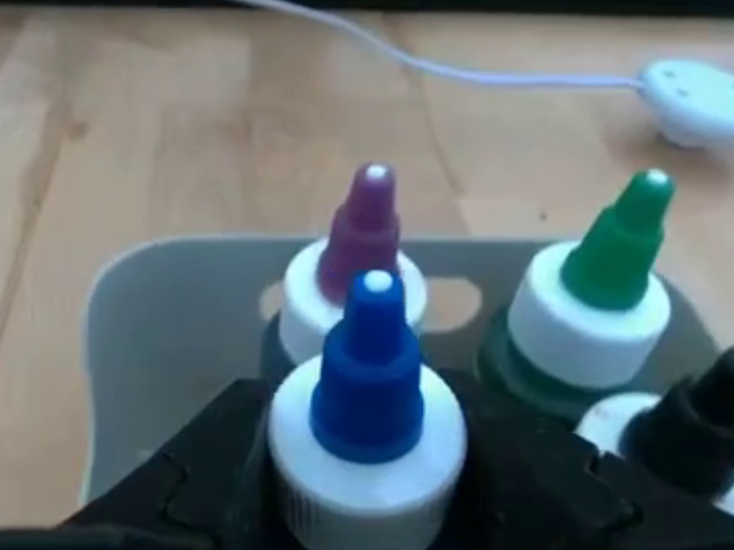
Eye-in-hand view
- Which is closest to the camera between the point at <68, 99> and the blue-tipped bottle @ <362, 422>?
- the blue-tipped bottle @ <362, 422>
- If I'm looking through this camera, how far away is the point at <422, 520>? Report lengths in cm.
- 8.3 centimeters
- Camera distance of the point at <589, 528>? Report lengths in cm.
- 6.1 centimeters
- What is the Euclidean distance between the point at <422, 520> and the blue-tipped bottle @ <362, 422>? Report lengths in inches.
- 0.6 inches
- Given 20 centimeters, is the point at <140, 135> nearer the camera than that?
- no
